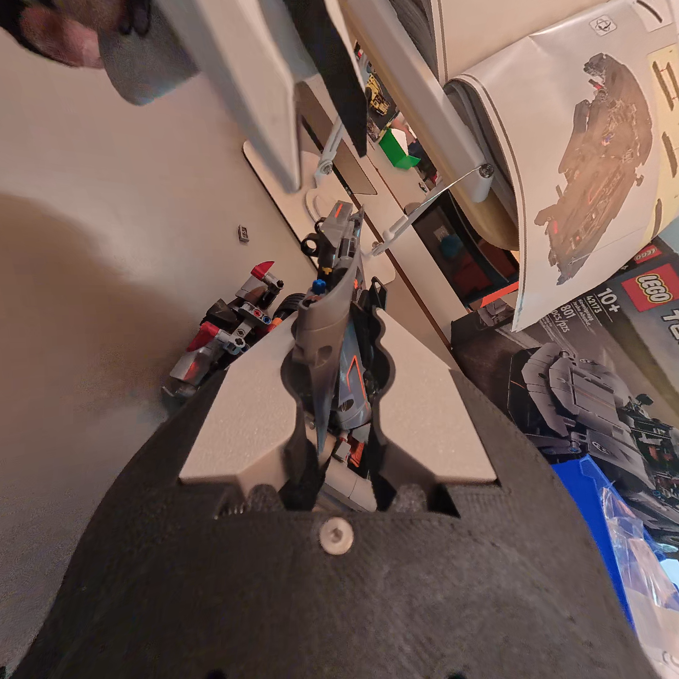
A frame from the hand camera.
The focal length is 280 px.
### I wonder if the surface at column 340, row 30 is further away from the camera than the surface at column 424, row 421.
Yes

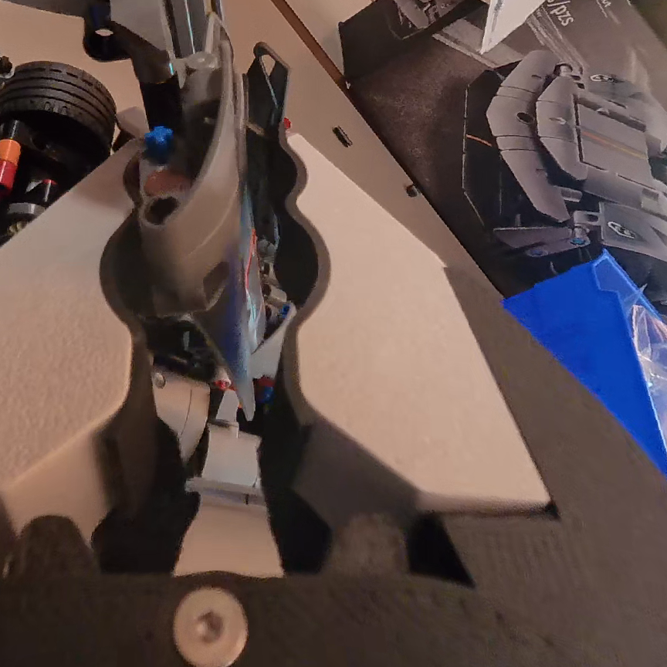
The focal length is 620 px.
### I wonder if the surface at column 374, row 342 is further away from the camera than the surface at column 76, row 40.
No

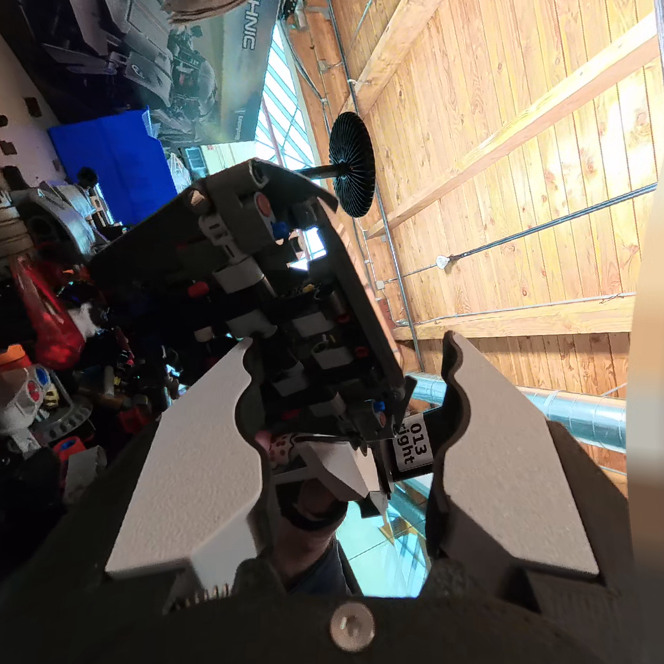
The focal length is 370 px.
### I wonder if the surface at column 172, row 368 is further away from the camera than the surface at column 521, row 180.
No

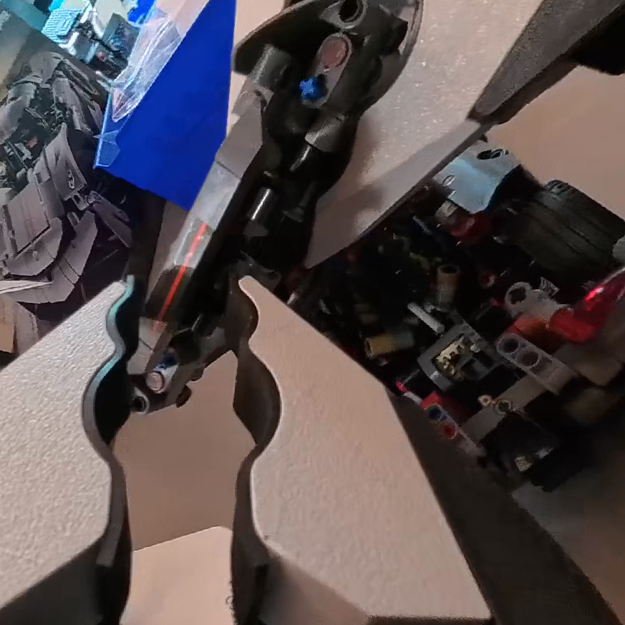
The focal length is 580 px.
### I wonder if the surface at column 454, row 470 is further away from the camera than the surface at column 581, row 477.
No

